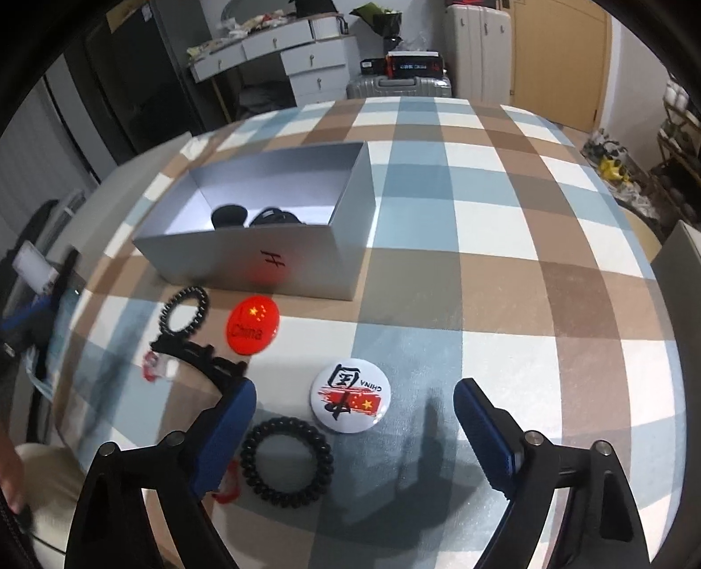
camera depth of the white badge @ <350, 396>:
13.3 cm
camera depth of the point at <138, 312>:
21.2 cm
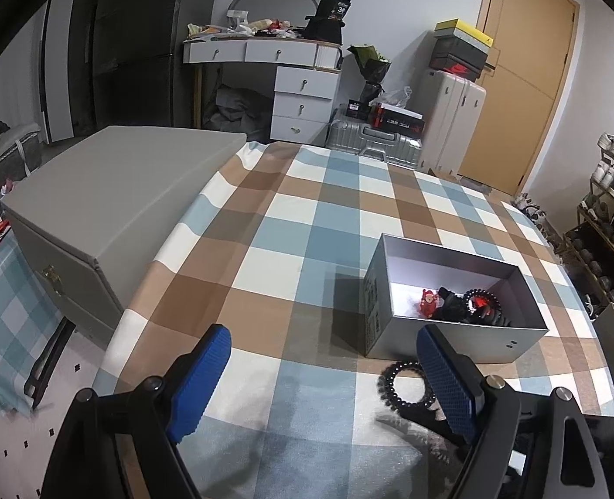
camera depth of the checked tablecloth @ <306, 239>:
32.5 cm
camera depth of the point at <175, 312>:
22.3 cm
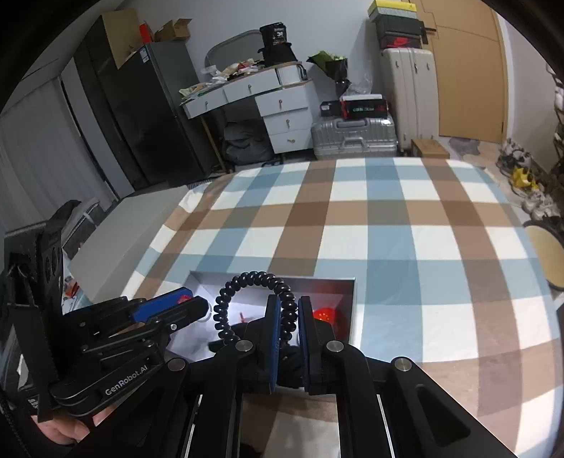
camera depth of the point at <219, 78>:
126.1 cm
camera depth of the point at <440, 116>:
130.7 cm
